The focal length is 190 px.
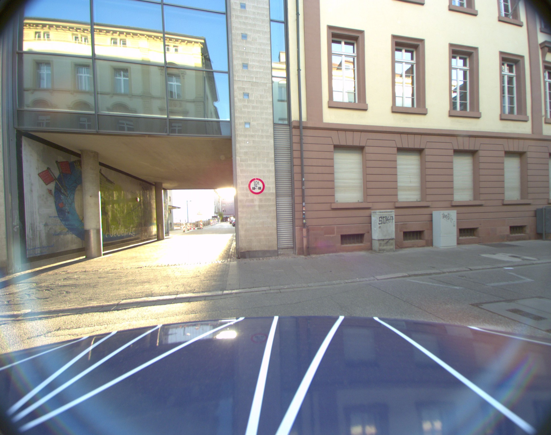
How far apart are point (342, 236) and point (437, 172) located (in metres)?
4.98

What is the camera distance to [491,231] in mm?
8359

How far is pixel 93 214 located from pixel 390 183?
11.6m

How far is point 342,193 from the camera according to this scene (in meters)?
7.41

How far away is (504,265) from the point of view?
5806mm

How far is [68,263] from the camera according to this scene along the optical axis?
7.28 meters

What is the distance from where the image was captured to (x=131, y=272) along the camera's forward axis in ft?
19.3

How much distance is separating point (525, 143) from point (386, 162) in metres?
7.19

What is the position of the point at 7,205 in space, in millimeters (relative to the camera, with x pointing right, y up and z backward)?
(-7516, 394, -5409)

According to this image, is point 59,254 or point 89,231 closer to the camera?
point 59,254

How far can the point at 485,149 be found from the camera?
8.28 metres

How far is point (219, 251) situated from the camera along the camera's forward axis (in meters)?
9.30

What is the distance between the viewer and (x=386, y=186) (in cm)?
746

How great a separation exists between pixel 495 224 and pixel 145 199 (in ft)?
63.3

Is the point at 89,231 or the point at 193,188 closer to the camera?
the point at 89,231

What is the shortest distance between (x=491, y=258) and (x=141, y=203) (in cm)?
1757

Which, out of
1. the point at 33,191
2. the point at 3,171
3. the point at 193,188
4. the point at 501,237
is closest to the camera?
the point at 3,171

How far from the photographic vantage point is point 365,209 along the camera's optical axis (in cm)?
725

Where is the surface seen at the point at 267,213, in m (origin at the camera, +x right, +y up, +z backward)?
(-0.31, 0.22, -6.68)

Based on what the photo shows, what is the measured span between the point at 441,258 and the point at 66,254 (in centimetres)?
1354

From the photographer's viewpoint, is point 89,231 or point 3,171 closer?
point 3,171

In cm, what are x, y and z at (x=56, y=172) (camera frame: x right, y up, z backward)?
(-784, 167, -690)

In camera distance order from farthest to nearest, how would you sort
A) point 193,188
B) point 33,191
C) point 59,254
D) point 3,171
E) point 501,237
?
point 193,188 → point 501,237 → point 59,254 → point 33,191 → point 3,171
